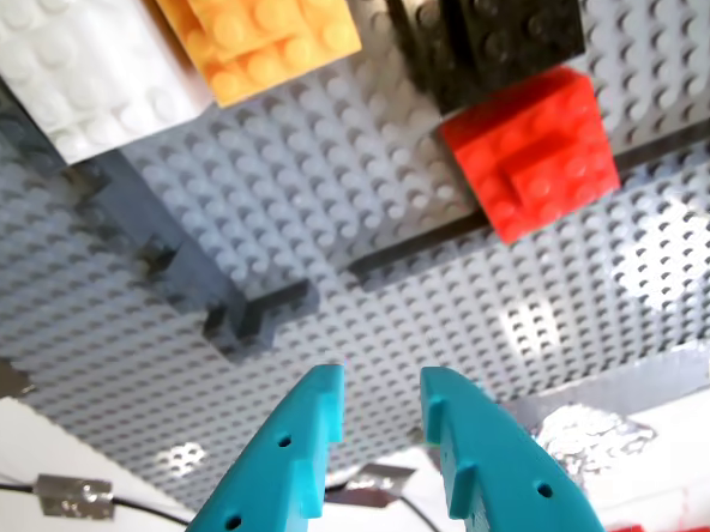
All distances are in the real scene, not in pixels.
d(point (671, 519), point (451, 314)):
31.3 cm
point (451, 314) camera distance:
16.3 cm
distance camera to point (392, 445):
21.9 cm
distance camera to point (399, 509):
25.7 cm
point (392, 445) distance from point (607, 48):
18.1 cm
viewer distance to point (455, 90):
10.4 cm
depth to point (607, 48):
11.5 cm
